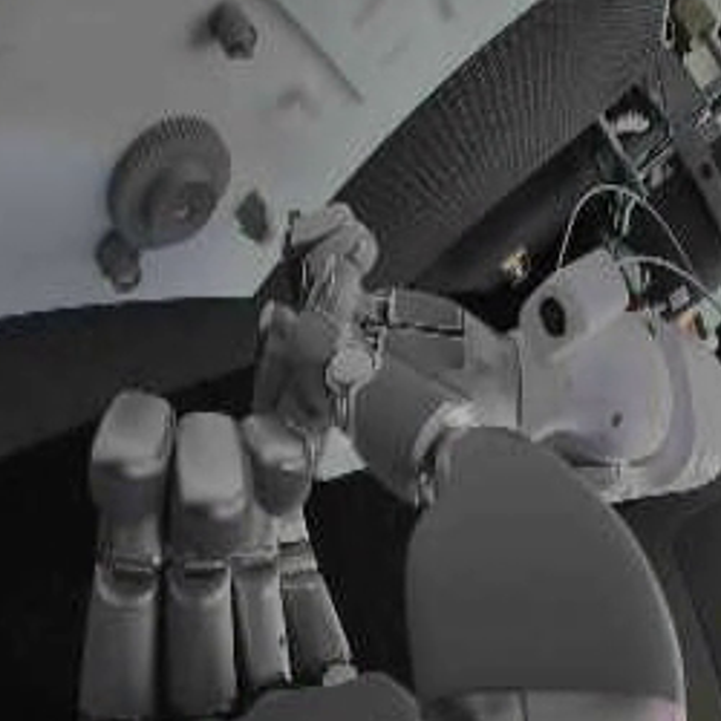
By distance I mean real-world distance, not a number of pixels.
point-to-point distance pixel (546, 142)–pixel (90, 142) - 0.555 m
farther from viewpoint the gear near (171, 177) vs pixel (578, 56) - pixel (578, 56)
depth of pixel (90, 142) - 0.126 m
pixel (171, 307) depth from viewpoint - 0.267 m
